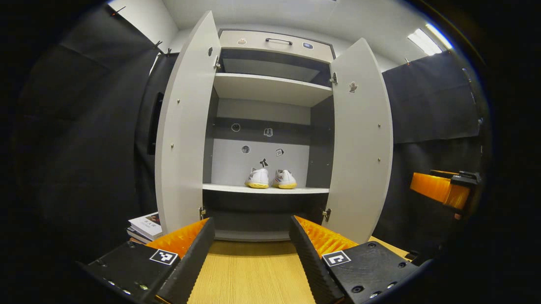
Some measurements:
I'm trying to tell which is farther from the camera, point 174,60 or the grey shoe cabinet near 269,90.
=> It would be point 174,60.
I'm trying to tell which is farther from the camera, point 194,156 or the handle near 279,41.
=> It would be the handle near 279,41.
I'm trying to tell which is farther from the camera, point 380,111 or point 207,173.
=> It would be point 207,173.
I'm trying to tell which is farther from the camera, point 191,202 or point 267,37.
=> It would be point 267,37.
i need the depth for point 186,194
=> The depth is 31.8 cm.
